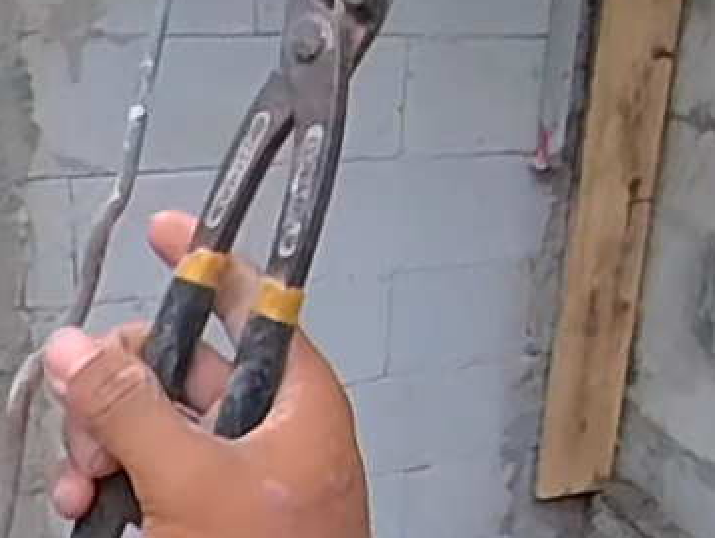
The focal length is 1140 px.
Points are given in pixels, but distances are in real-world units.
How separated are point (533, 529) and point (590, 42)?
1.10 metres

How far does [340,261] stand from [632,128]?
69.6 centimetres

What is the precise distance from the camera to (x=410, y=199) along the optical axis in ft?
7.18

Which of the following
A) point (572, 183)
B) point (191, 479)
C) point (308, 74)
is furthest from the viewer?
point (572, 183)

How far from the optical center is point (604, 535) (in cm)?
257.0

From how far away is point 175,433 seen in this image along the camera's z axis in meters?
0.29

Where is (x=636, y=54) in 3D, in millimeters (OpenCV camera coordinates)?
(586, -451, 2374)

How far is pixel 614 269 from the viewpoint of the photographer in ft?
8.12

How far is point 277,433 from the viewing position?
0.30 m

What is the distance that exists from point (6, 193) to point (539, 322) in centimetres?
114.5

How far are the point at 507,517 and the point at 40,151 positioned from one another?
1334 mm

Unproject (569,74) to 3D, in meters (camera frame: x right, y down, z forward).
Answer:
(0.423, -0.389, 2.266)

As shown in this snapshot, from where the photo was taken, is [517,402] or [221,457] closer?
[221,457]

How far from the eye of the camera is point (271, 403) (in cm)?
31.6

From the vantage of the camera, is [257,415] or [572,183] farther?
[572,183]

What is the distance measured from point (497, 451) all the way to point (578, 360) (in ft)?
0.90

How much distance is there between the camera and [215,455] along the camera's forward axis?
292 mm

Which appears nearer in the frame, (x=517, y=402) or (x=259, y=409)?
(x=259, y=409)

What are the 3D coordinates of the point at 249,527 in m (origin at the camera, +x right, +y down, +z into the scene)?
(-0.027, 0.065, 0.286)

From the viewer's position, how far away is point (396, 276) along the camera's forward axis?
2.21 metres

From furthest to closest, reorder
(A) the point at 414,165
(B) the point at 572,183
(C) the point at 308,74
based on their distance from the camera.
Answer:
1. (B) the point at 572,183
2. (A) the point at 414,165
3. (C) the point at 308,74

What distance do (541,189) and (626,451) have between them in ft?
2.19

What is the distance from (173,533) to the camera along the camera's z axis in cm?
28.6
